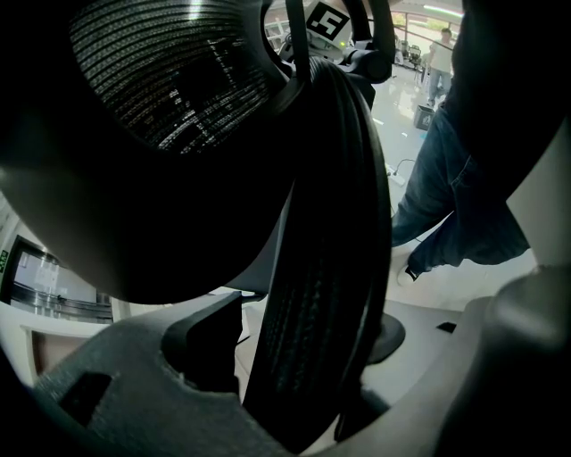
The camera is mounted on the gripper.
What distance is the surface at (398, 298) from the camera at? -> 69.7 centimeters
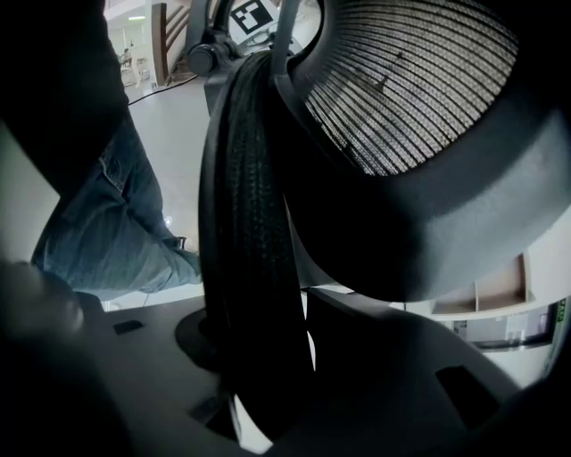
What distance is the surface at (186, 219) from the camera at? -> 92.8 centimeters
